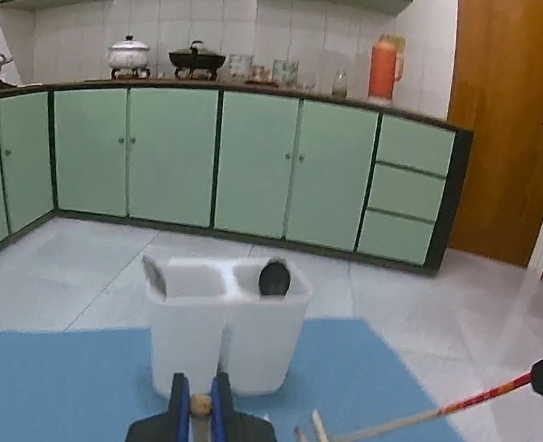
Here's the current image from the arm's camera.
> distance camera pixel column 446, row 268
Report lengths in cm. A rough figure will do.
218 centimeters
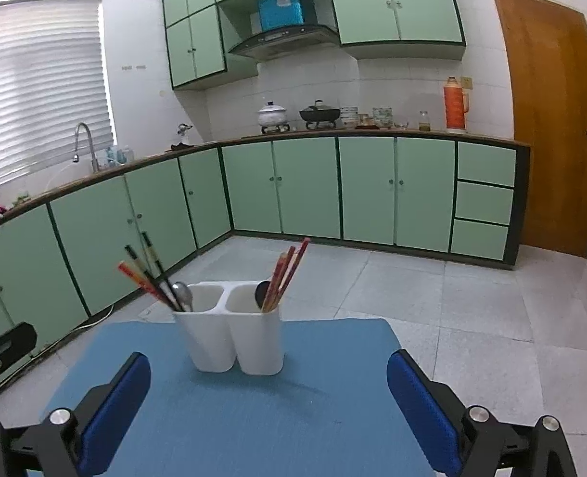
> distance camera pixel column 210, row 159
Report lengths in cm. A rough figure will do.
214 centimeters
